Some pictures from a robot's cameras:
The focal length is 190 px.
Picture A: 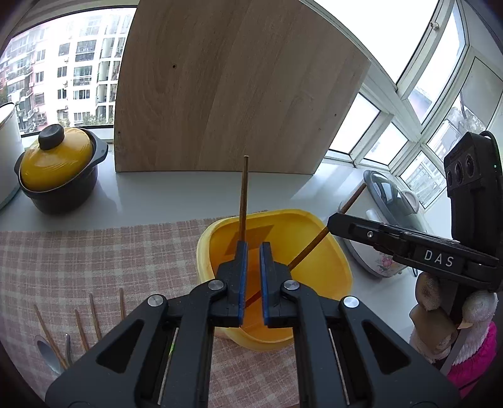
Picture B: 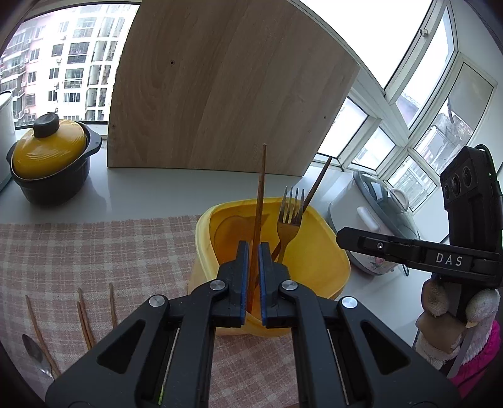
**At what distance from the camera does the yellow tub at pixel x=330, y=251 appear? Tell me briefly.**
Estimated at 198 mm.

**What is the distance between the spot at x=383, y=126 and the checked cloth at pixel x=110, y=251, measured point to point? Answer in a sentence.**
My estimate is 1187 mm.

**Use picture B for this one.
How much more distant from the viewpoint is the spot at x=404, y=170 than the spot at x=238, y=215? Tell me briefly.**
1064 mm.

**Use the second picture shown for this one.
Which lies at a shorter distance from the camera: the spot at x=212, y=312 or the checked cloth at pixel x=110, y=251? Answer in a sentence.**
The spot at x=212, y=312 is closer to the camera.

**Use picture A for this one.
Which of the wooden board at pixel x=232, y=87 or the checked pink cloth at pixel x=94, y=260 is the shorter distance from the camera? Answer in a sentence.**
The checked pink cloth is nearer.

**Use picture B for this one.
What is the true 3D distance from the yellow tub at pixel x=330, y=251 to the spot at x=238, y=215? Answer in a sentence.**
I'd say 110 mm.

